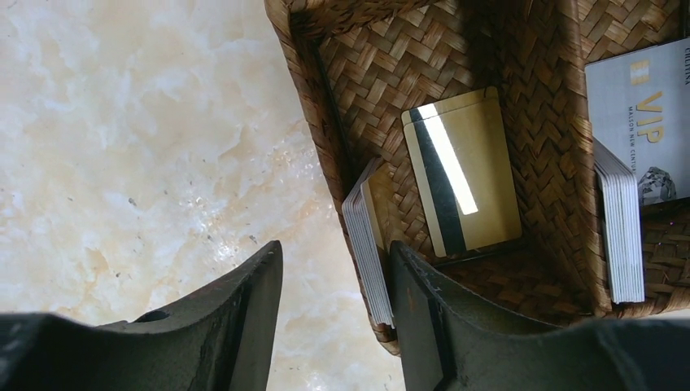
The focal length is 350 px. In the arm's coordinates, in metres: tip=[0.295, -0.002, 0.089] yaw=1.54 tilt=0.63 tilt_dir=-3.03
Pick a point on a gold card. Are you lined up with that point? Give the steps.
Gold card: pixel (465, 171)
Where the gripper would land if lowered vertically: (348, 204)
Error right in the image ≈ 0.065 m
Error up in the image ≈ 0.022 m
Image right, in the arm's axes = (cos(yaw), sin(yaw)) = (cos(1.54), sin(1.54)) = (0.031, 1.000)
Image up, in the arm's axes = (-sin(yaw), cos(yaw)) = (-1.000, 0.031)
Move = error right × image right + error up × image up = 0.065 × (0.031, 1.000) + 0.022 × (-1.000, 0.031) = (-0.020, 0.066) m
Goal = tip + move = (0.295, -0.002) + (-0.020, 0.066) = (0.275, 0.064) m
Length of the move = √((-0.020)² + 0.066²) = 0.069 m
Lined up (within 0.02 m)? 0.069 ≥ 0.02, so no
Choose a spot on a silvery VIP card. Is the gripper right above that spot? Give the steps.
Silvery VIP card: pixel (652, 114)
Where the gripper would land if lowered vertically: (348, 204)
Error right in the image ≈ 0.157 m
Error up in the image ≈ 0.055 m
Image right, in the arm's axes = (cos(yaw), sin(yaw)) = (cos(1.54), sin(1.54)) = (0.031, 1.000)
Image up, in the arm's axes = (-sin(yaw), cos(yaw)) = (-1.000, 0.031)
Move = error right × image right + error up × image up = 0.157 × (0.031, 1.000) + 0.055 × (-1.000, 0.031) = (-0.050, 0.159) m
Goal = tip + move = (0.295, -0.002) + (-0.050, 0.159) = (0.245, 0.157) m
Length of the move = √((-0.050)² + 0.159²) = 0.167 m
Lined up (within 0.02 m)? 0.167 ≥ 0.02, so no
